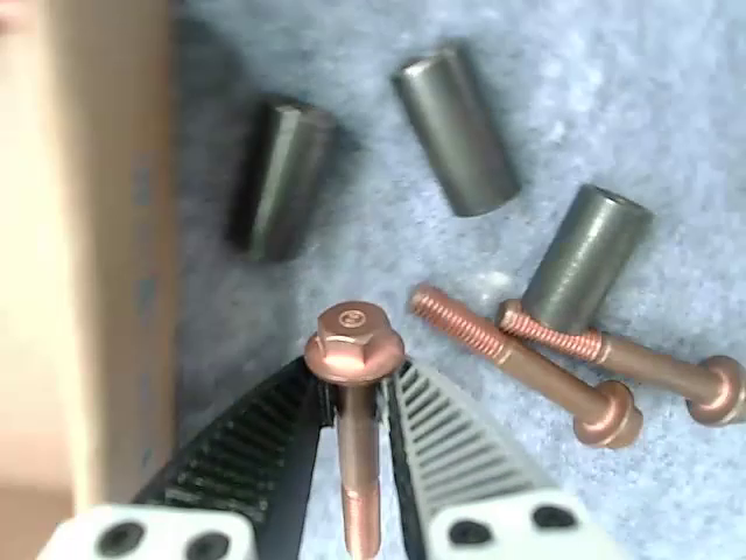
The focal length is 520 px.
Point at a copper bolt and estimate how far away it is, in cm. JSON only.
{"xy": [607, 420], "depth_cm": 14.7}
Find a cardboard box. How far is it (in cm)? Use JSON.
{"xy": [89, 207], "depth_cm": 7.7}
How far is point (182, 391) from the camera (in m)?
0.15
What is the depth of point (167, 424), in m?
0.15
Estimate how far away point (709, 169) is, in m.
0.13
